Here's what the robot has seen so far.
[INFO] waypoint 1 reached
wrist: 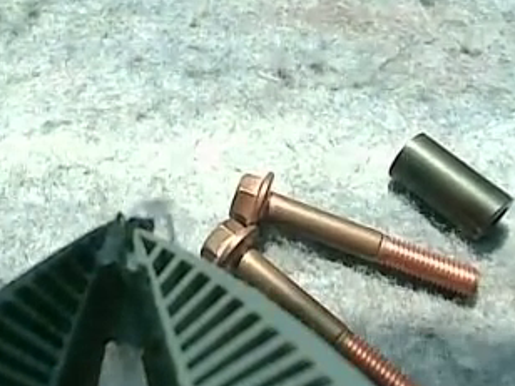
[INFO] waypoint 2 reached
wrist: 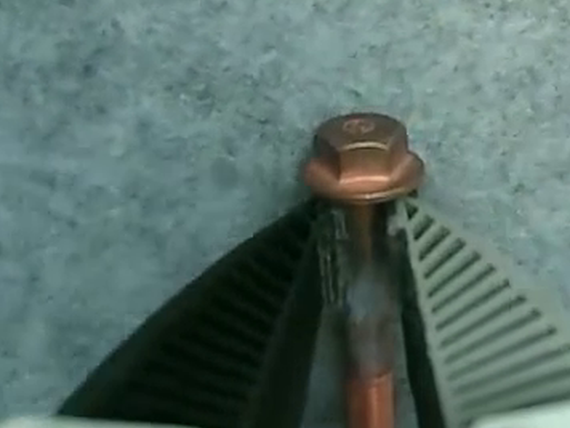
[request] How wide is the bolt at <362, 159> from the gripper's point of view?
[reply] 1.8 centimetres.
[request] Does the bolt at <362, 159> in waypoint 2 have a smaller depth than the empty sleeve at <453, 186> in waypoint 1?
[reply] Yes.
